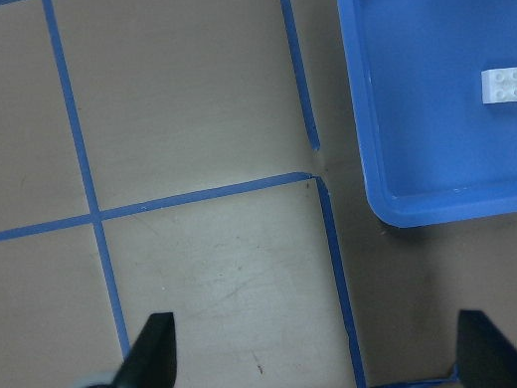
Input: Give the straight-line distance between the large shallow blue plastic tray at (440, 9) and the tool tip.
Output: roughly 38.1 cm
